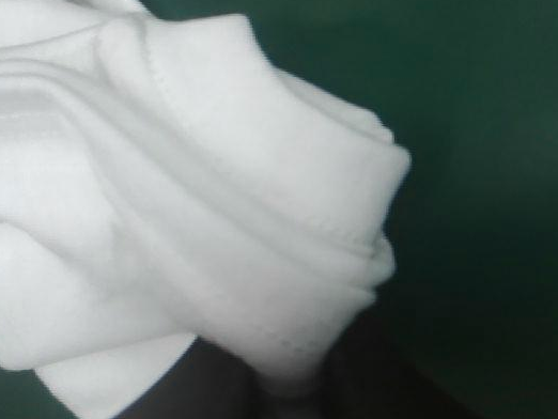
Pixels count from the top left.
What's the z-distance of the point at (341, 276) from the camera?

Looks like 0.083 m.

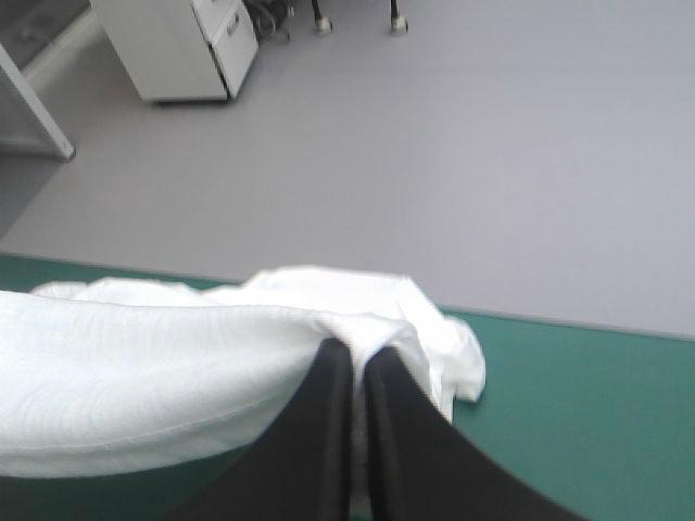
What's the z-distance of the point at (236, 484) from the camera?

Looks like 0.068 m.

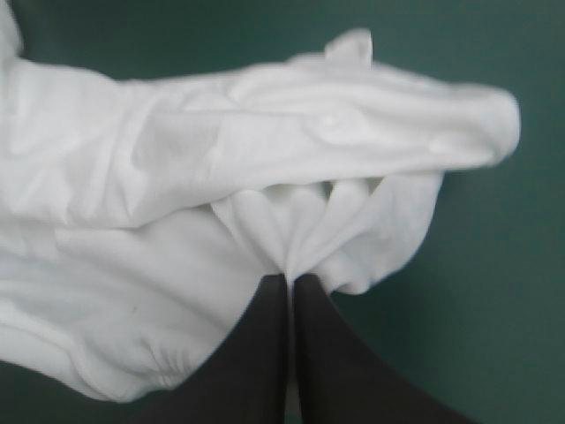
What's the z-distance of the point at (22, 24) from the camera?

Looks like 0.298 m.

